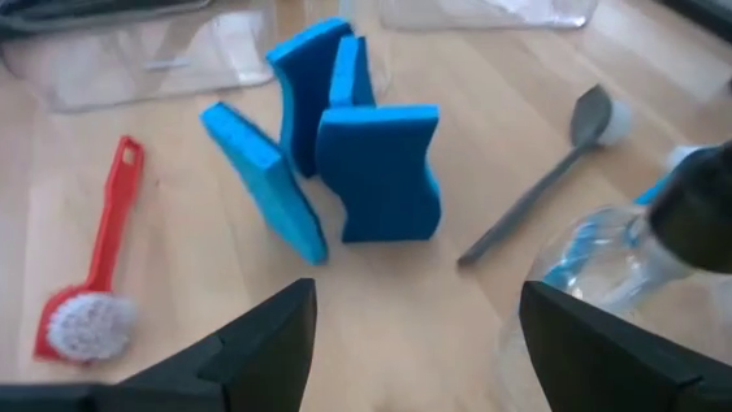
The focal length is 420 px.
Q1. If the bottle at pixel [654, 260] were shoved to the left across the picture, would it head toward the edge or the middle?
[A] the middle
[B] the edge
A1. [A]

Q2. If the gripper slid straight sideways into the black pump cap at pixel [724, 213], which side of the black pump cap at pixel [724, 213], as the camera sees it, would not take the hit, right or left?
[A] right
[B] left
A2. [A]

